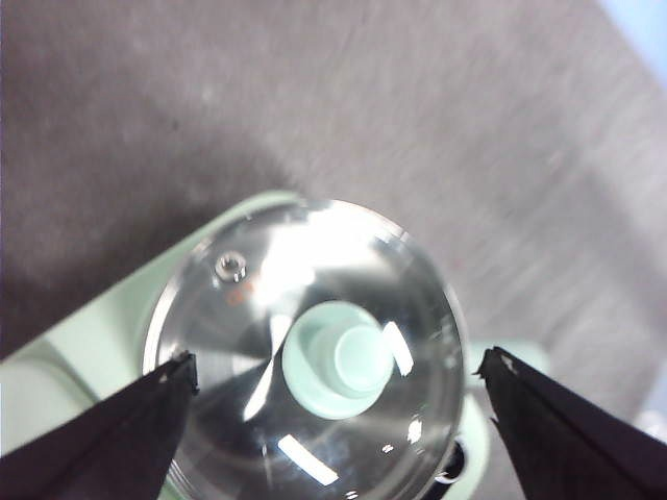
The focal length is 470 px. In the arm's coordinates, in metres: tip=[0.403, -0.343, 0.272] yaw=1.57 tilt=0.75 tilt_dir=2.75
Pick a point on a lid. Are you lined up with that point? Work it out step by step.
Lid: at (262, 302)
Spot straight below the gripper: (272, 381)
Offset right in the picture ~ -0.008 m
Offset up in the picture ~ 0.034 m
Picture right, in the arm's axes = (cos(yaw), sin(yaw)) = (cos(1.57), sin(1.57)) = (0.001, 1.000)
Picture up, in the arm's axes = (-sin(yaw), cos(yaw)) = (-1.000, 0.001)
Move = offset right * picture right + offset up * picture up = -0.008 * (0.001, 1.000) + 0.034 * (-1.000, 0.001) = (-0.034, -0.008) m
Target = tip + move = (0.403, -0.343) + (-0.034, -0.008) = (0.369, -0.351) m
Length of the move = sqrt((-0.034)**2 + (-0.008)**2) = 0.035 m
Lined up (within 0.02 m)? 0.035 >= 0.02, so no
